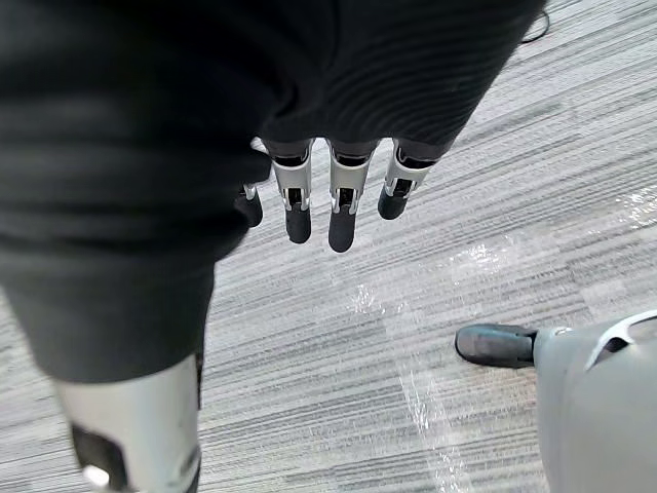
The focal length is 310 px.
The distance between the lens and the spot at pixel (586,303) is 46.7 cm.
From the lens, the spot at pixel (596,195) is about 48.5 cm away.
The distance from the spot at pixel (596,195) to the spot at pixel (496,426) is 39.6 cm.
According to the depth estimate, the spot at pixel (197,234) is 5.4 cm from the camera.
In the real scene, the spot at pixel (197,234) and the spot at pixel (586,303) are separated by 59.9 cm, point to point.
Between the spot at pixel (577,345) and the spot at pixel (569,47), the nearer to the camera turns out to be the spot at pixel (577,345).
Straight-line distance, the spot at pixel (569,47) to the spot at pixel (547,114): 13.9 cm.
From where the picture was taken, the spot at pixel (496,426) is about 47.3 cm away.
